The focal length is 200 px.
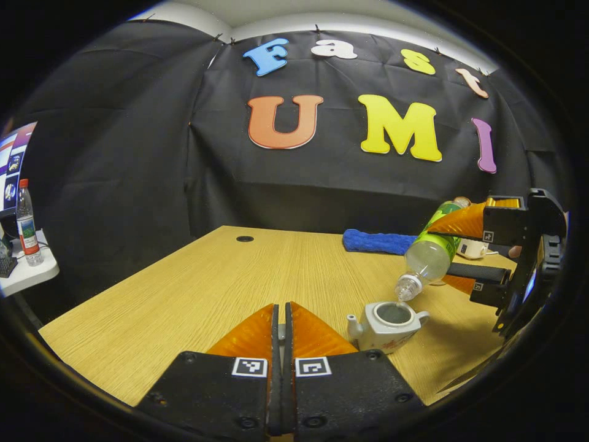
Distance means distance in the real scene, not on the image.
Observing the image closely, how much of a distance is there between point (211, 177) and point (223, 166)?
0.082 meters

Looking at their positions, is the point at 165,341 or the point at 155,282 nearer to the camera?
the point at 165,341

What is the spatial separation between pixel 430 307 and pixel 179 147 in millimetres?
965

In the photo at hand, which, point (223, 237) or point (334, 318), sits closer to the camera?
point (334, 318)

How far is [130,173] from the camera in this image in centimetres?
49.4

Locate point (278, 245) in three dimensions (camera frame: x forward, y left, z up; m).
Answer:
(0.542, 0.045, -0.079)

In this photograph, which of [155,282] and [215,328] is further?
[155,282]

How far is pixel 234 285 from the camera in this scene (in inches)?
11.88

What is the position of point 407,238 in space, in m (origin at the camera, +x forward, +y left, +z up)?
(0.570, -0.373, -0.062)

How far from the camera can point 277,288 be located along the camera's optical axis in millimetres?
307

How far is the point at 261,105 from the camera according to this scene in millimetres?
683

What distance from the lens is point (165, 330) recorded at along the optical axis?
0.160 meters

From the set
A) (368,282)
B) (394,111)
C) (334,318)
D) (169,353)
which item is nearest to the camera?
(169,353)

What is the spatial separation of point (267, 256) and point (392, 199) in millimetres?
488

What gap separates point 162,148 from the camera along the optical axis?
59.3 centimetres

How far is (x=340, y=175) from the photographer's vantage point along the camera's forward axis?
65.8cm

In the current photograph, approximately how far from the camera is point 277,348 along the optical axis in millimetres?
81

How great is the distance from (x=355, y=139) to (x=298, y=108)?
267 mm

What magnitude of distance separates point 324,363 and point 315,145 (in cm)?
71.8

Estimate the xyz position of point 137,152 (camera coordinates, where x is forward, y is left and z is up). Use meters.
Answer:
(0.498, 0.557, 0.289)

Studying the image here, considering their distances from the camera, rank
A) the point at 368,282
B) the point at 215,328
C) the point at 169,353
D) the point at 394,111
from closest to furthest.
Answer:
the point at 169,353 → the point at 215,328 → the point at 368,282 → the point at 394,111

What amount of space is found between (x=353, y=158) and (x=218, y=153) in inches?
20.65

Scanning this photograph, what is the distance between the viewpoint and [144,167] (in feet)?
1.773
